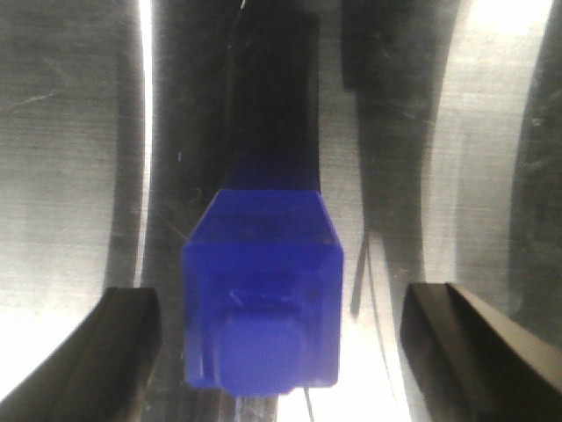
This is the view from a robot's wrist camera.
The similar blue block at (262, 255) appears at a camera distance of 12.0 cm.
The similar blue block at (262, 255) is approximately 4.4 cm in width.
